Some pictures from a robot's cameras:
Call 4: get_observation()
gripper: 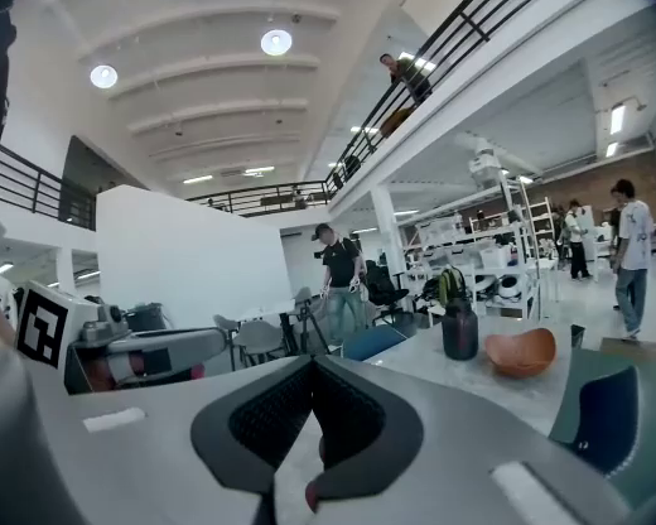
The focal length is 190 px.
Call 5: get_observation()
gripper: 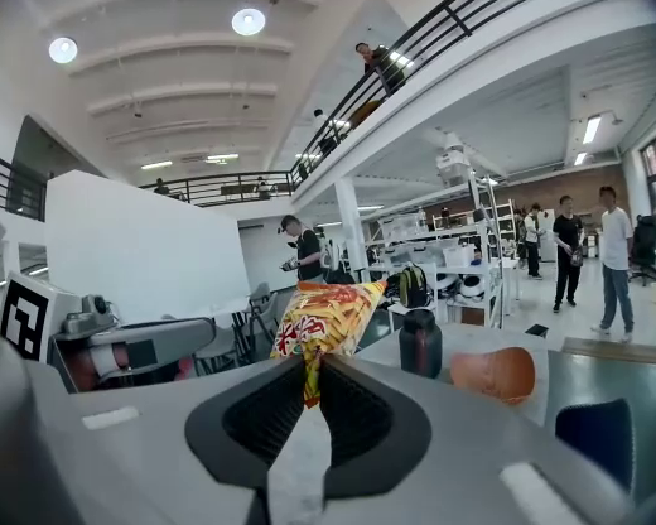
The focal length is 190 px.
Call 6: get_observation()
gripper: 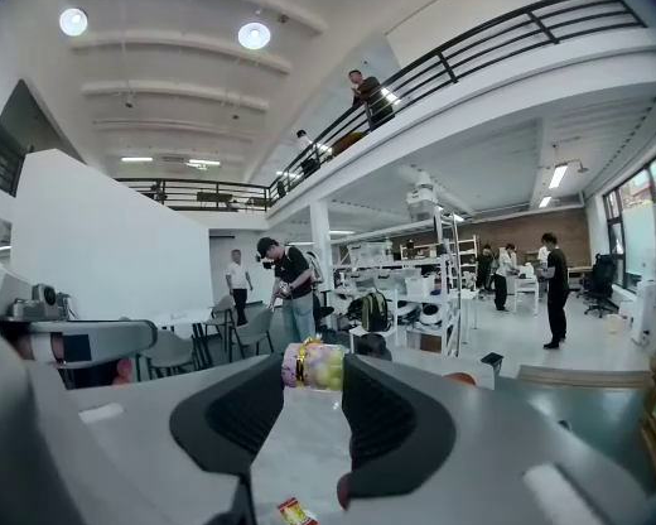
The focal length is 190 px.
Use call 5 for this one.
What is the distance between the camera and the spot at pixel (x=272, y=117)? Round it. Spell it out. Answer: Five hundred nine centimetres
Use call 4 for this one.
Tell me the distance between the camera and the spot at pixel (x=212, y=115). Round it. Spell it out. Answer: Four hundred centimetres
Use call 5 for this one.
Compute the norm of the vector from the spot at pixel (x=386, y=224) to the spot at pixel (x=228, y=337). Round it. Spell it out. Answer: Two hundred thirty-three centimetres
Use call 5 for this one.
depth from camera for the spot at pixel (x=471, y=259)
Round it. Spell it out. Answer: One hundred eighty centimetres
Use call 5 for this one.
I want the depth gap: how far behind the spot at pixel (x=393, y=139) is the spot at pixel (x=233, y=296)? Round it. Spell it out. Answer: One hundred seven centimetres
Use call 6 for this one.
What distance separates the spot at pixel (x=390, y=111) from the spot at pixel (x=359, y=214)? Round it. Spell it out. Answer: Two hundred eighty-two centimetres
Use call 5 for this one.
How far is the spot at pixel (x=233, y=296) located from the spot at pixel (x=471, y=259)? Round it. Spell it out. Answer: Three hundred forty-five centimetres
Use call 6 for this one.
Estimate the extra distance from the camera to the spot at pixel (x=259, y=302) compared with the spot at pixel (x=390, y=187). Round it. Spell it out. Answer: Two hundred eight centimetres
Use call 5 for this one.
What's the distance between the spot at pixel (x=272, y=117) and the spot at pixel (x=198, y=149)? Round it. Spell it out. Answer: Two hundred ninety-nine centimetres
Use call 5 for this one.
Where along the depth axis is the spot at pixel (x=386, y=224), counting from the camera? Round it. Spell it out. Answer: Two hundred fifty-six centimetres
